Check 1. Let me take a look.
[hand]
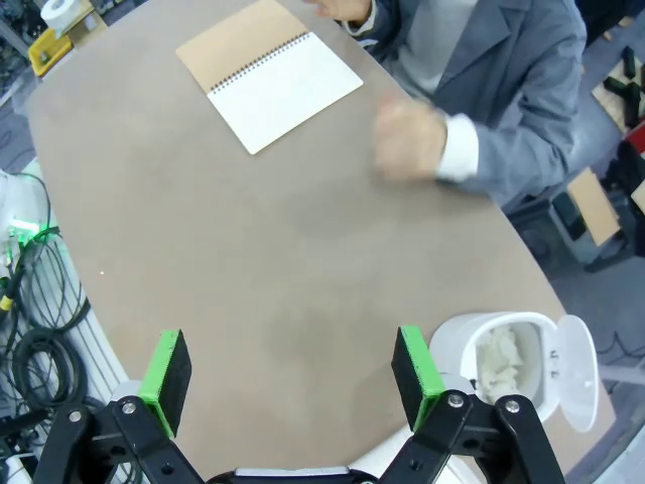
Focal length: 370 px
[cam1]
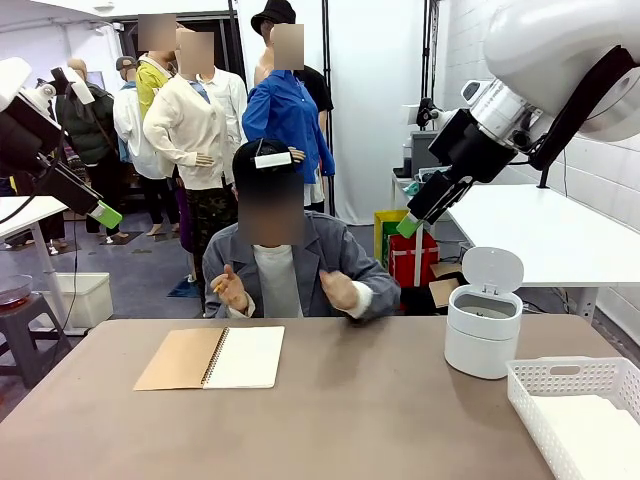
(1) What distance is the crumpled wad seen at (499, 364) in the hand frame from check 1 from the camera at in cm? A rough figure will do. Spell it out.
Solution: forty-two centimetres
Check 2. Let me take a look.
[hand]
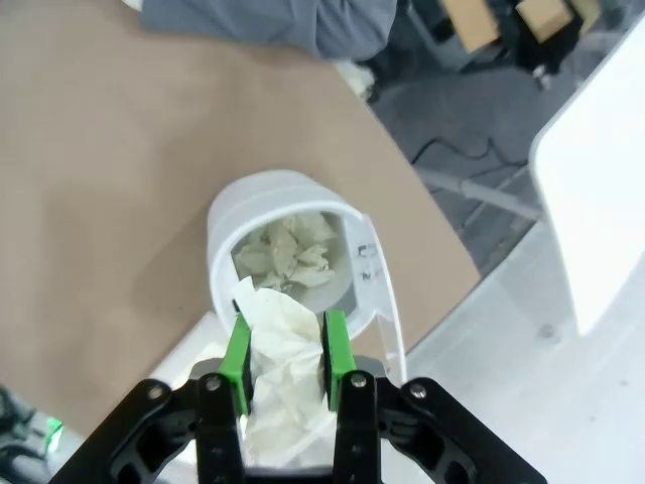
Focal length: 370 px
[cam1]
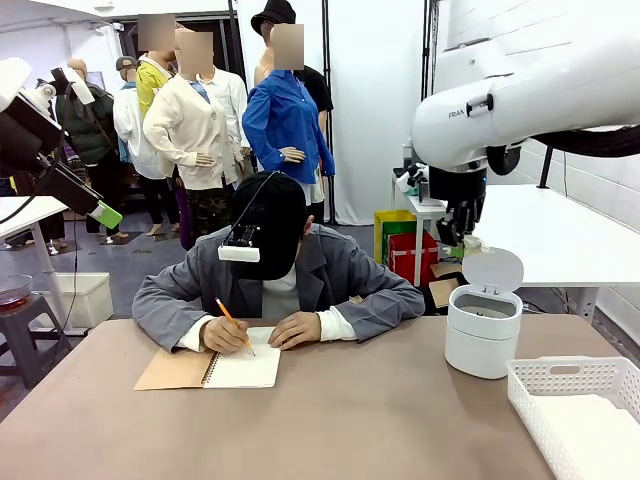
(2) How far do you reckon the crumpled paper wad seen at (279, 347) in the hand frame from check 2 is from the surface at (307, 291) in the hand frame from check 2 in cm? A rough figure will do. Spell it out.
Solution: twenty-six centimetres
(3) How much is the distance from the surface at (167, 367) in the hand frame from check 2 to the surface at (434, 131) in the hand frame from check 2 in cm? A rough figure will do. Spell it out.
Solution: one hundred thirty centimetres
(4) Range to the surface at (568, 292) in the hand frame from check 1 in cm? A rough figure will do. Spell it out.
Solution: one hundred thirty-two centimetres
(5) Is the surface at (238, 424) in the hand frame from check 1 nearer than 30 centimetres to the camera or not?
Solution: nope
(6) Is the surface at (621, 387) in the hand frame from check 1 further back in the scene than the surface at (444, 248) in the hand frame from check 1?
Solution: yep
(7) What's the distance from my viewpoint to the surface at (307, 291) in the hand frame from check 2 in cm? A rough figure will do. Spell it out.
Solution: thirty-eight centimetres
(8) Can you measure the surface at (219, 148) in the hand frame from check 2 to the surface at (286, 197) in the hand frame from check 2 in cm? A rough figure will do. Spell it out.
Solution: thirteen centimetres
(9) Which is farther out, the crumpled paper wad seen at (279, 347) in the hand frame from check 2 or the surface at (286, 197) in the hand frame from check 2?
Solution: the surface at (286, 197) in the hand frame from check 2
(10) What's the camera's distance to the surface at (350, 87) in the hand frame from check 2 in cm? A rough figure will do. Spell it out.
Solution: thirty-six centimetres
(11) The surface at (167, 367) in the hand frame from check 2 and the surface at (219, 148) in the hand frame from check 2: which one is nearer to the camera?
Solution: the surface at (219, 148) in the hand frame from check 2
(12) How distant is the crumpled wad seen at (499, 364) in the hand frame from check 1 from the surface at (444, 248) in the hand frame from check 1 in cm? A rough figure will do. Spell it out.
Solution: seventeen centimetres
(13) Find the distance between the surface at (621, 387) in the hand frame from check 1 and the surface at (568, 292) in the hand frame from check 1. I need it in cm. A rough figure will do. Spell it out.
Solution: sixty-three centimetres
